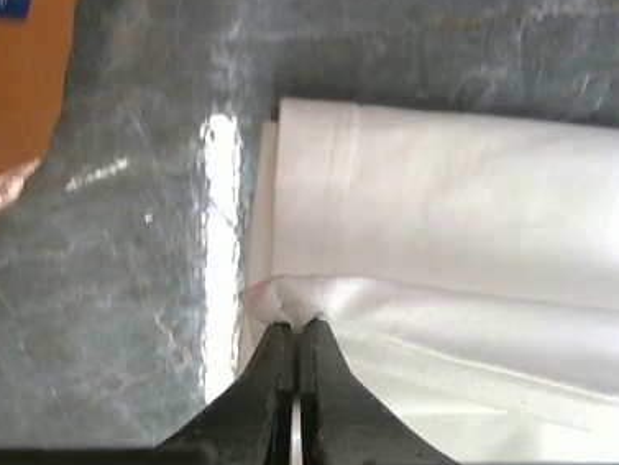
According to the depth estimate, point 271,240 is 213 millimetres from the camera.
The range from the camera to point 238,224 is 210 millimetres.
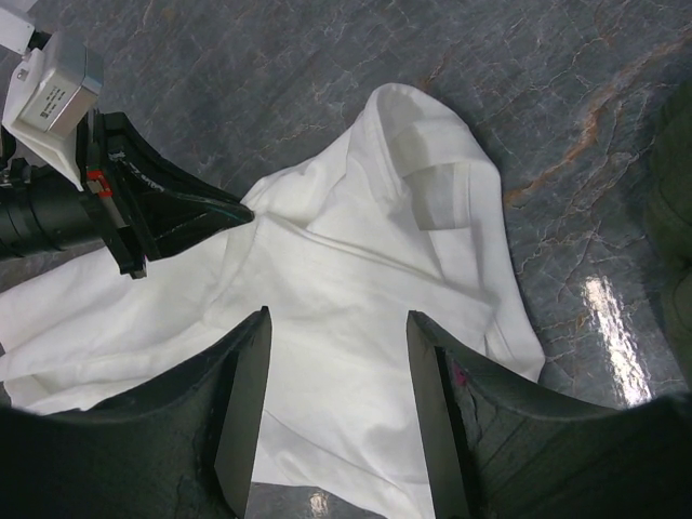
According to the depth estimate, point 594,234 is 255 millimetres from the camera.
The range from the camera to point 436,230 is 282 millimetres.
